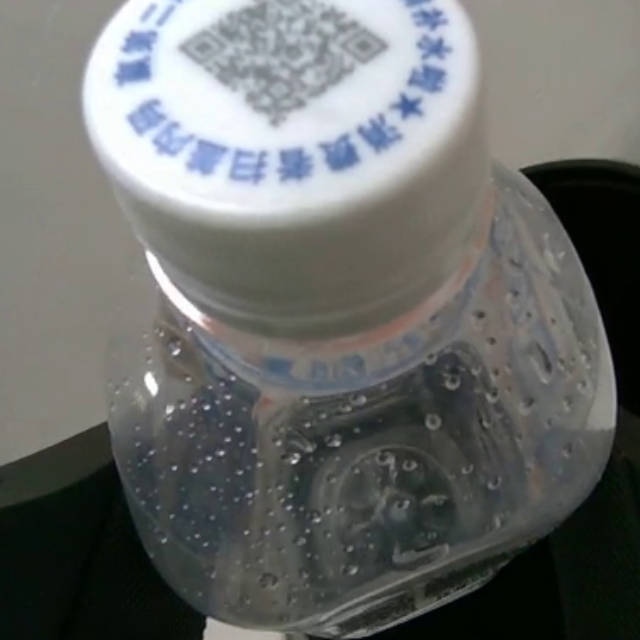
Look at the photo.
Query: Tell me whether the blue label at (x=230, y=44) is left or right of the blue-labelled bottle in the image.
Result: Left.
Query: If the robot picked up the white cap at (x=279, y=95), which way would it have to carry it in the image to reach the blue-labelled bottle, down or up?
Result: Down.
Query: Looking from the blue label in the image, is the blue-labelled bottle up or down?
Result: Down.
